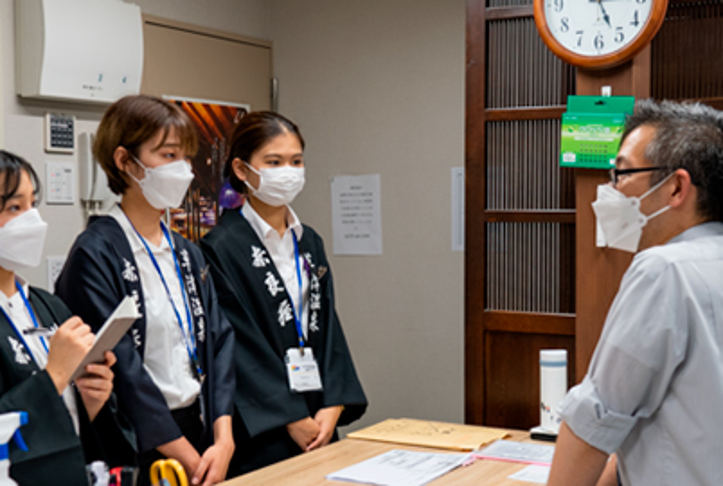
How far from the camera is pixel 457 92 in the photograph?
4310 millimetres

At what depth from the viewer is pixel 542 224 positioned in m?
2.82

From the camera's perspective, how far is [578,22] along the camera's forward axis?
2616mm

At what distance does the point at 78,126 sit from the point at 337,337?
1622 mm

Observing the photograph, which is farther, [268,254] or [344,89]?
[344,89]

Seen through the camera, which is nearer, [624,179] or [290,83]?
[624,179]

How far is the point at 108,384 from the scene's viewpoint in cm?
192

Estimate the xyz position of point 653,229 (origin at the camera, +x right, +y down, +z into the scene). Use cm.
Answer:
(52, -2, 168)

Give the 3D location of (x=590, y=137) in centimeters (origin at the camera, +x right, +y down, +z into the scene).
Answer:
(64, -29, 261)

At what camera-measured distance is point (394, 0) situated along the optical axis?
14.7ft

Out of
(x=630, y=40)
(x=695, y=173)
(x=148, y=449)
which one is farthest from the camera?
(x=630, y=40)

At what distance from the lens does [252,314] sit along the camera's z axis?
2.59 m

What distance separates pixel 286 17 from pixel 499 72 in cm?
216

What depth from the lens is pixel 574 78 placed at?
278 centimetres

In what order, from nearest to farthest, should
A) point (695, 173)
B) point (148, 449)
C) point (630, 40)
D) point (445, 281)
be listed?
point (695, 173) < point (148, 449) < point (630, 40) < point (445, 281)

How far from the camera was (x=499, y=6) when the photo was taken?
9.49 ft

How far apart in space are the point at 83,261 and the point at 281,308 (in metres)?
0.60

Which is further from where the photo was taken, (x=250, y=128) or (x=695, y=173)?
(x=250, y=128)

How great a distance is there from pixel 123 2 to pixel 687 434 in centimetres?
298

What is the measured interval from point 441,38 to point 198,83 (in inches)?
45.2

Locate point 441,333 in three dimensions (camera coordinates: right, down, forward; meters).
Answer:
(0.38, 0.43, 4.39)

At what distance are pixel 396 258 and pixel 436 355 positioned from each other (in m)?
0.50

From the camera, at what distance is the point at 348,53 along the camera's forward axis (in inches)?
182
